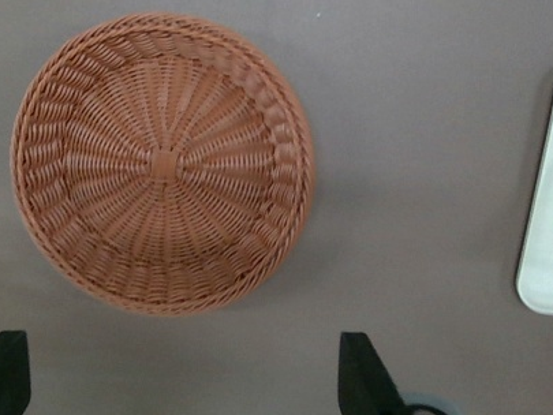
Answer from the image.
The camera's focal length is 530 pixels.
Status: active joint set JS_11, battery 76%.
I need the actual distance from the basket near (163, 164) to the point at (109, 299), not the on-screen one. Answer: 146 millimeters
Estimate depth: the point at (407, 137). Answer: 552 millimeters
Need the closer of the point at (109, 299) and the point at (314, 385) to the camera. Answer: The point at (109, 299)
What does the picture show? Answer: A round brown woven basket sits on a plain grey surface, with part of a pale, rounded-corner object at the right edge and black gripper fingers at the bottom.
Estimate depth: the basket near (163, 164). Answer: 536 millimeters
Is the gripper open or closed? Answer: The gripper is open.
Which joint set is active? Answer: The active joint set is JS_11.
